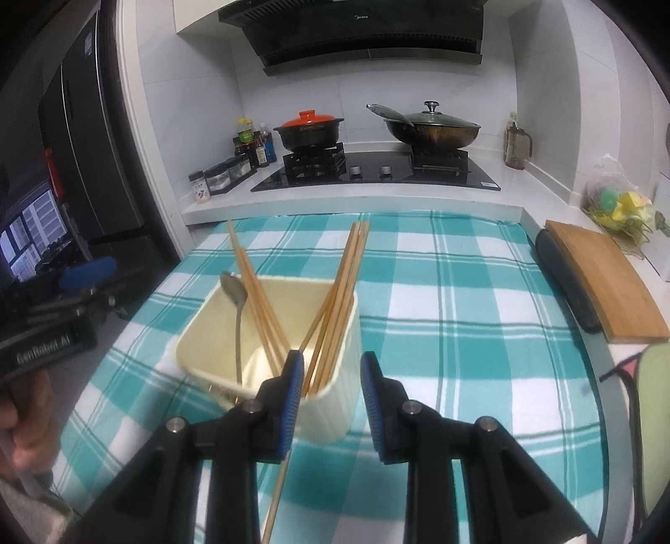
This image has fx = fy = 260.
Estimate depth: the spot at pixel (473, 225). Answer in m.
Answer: It's about 0.526 meters away.
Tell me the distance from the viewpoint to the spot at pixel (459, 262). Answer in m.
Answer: 0.440 meters, roughly.
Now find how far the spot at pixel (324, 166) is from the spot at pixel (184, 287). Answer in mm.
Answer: Roughly 584 millimeters.
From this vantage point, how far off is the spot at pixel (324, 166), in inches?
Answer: It's about 31.3 inches away.
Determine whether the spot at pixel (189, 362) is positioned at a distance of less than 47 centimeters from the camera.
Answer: Yes.
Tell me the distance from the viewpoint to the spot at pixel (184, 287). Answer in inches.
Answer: It's 20.1 inches away.
